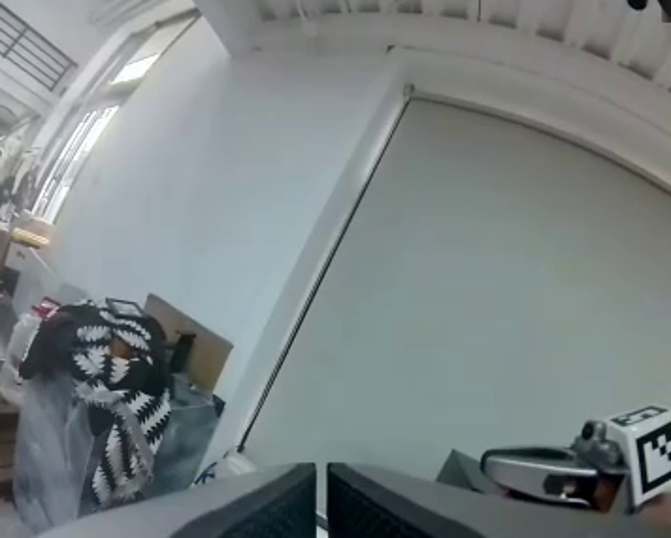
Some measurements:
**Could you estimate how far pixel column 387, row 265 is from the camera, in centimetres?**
Approximately 126.2 cm.

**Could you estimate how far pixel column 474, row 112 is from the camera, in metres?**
Depth: 1.425 m.

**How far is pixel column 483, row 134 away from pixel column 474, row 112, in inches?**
Estimated: 6.8 in.

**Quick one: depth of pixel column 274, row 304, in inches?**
I'd say 42.6 in.

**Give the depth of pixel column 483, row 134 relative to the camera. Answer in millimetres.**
I'd say 1365 mm.

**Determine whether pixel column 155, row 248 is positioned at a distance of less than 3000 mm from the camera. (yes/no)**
yes

